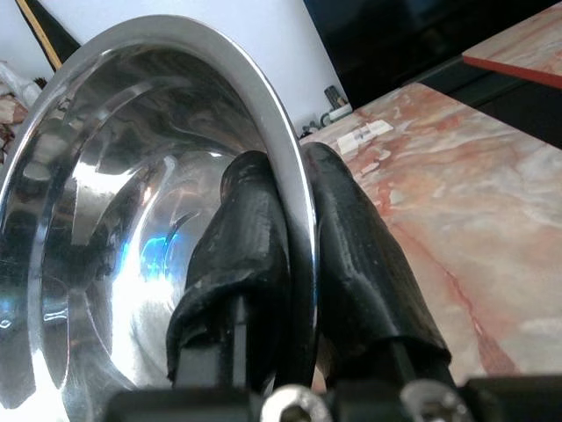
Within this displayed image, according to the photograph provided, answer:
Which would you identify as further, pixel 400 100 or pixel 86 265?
pixel 400 100

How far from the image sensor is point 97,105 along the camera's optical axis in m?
0.132

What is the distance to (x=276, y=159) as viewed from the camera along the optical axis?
6.8cm

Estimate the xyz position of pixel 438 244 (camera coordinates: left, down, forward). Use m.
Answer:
(-0.130, 0.032, 0.290)

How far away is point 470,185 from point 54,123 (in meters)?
0.342

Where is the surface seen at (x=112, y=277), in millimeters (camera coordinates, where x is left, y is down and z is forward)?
(70, 30, 150)

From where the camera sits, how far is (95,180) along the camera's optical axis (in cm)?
14.7

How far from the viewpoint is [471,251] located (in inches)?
10.33

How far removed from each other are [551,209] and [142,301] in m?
0.281

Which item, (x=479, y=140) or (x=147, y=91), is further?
(x=479, y=140)

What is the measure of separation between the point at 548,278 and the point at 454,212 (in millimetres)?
117

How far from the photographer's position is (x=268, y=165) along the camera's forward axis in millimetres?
73

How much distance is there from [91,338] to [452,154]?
0.414 m

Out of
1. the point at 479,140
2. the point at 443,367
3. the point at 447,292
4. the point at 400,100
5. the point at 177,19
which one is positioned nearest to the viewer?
the point at 443,367

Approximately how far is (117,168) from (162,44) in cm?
6.7

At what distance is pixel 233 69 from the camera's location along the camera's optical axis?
0.077 m

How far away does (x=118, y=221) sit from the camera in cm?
15.0

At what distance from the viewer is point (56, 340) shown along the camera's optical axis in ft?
0.466

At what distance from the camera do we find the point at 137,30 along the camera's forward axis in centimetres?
10.0

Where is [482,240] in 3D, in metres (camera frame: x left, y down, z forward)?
(-0.153, 0.026, 0.267)

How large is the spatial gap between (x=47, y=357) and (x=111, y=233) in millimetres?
53

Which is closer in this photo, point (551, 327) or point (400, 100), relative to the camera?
point (551, 327)

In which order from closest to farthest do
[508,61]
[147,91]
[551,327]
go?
[147,91] < [551,327] < [508,61]
